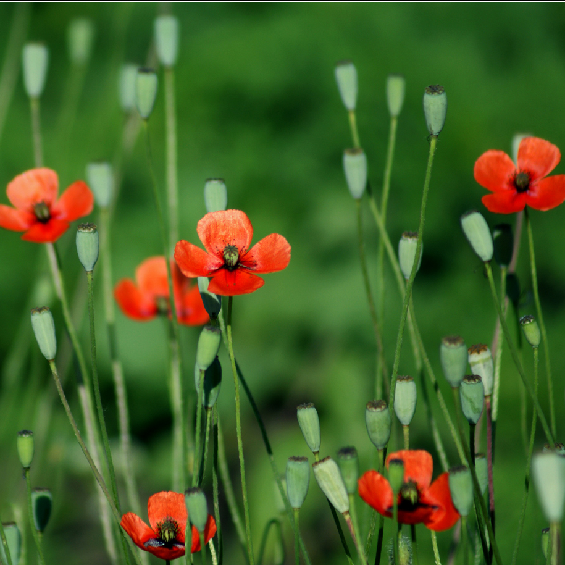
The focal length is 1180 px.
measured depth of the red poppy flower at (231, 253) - 40.2 cm.
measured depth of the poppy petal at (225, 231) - 40.5 cm.
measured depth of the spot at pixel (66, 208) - 43.7 cm.
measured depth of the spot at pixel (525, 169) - 41.1 cm.
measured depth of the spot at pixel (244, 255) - 40.6 cm.
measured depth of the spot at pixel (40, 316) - 36.5 cm.
